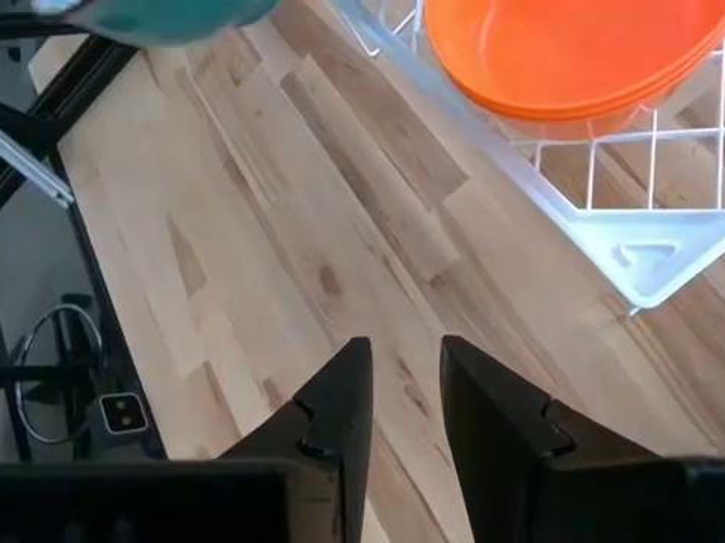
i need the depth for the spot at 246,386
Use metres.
Around 0.475m.

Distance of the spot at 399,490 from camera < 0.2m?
No.

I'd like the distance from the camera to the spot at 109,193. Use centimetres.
Around 61.9cm.

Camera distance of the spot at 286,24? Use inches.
Around 21.0in.

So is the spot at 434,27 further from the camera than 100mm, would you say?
Yes.

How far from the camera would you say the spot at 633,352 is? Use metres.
Around 0.339m.

